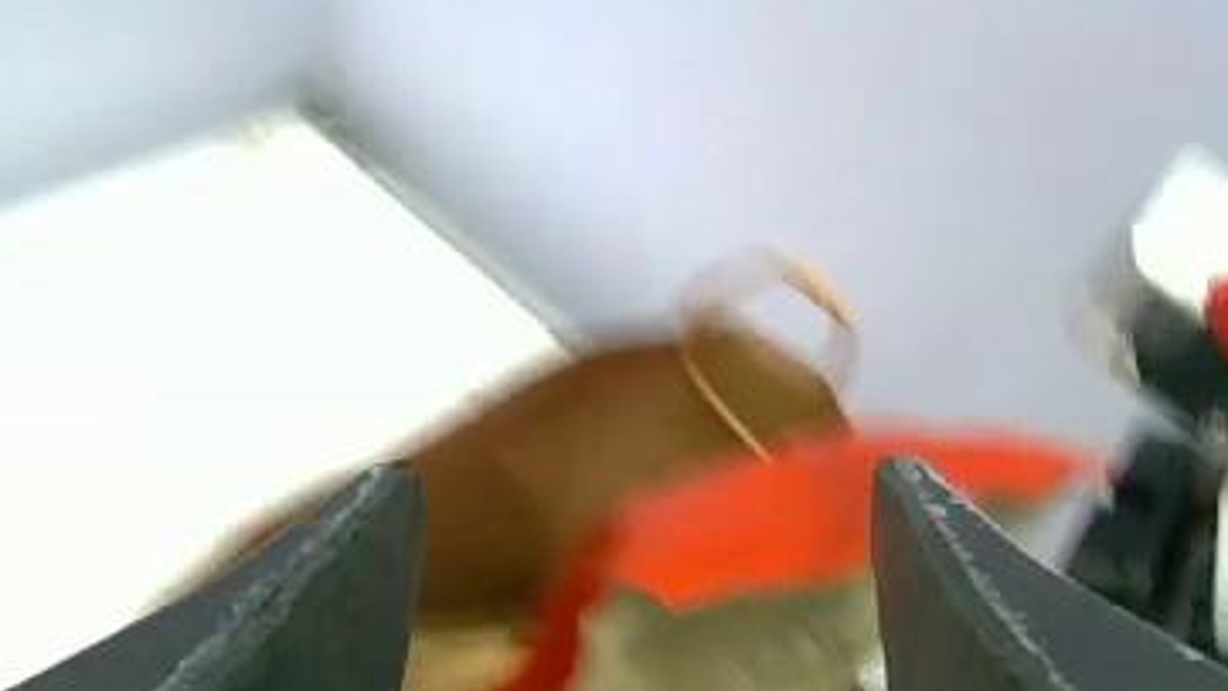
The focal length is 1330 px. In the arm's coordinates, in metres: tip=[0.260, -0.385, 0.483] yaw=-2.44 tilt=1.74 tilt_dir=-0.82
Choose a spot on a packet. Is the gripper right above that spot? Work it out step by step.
Packet: pixel (787, 529)
Spot straight below the gripper: below the picture
Gap right in the picture ~ 0.052 m
Gap up in the picture ~ 0.079 m
Picture right, in the arm's axes = (cos(yaw), sin(yaw)) = (cos(-2.44), sin(-2.44)) = (-0.764, -0.645)
Picture up, in the arm's axes = (-sin(yaw), cos(yaw)) = (0.645, -0.764)
Move = gap right * picture right + gap up * picture up = 0.052 * (-0.764, -0.645) + 0.079 * (0.645, -0.764) = (0.011, -0.094) m
Goal = tip + move = (0.260, -0.385) + (0.011, -0.094) = (0.271, -0.479) m
Distance to move = sqrt(0.011**2 + (-0.094)**2) = 0.095 m
Lined up (within 0.02 m)? 0.095 >= 0.02, so no
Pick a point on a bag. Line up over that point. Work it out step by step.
Bag: pixel (505, 457)
Spot straight below the gripper: below the picture
Gap right in the picture ~ 0.008 m
Gap up in the picture ~ 0.214 m
Picture right, in the arm's axes = (cos(yaw), sin(yaw)) = (cos(-2.44), sin(-2.44)) = (-0.764, -0.645)
Picture up, in the arm's axes = (-sin(yaw), cos(yaw)) = (0.645, -0.764)
Move = gap right * picture right + gap up * picture up = 0.008 * (-0.764, -0.645) + 0.214 * (0.645, -0.764) = (0.132, -0.169) m
Goal = tip + move = (0.260, -0.385) + (0.132, -0.169) = (0.392, -0.554) m
Distance to move = sqrt(0.132**2 + (-0.169)**2) = 0.214 m
Lined up to begin with (within 0.02 m)? 0.214 >= 0.02, so no
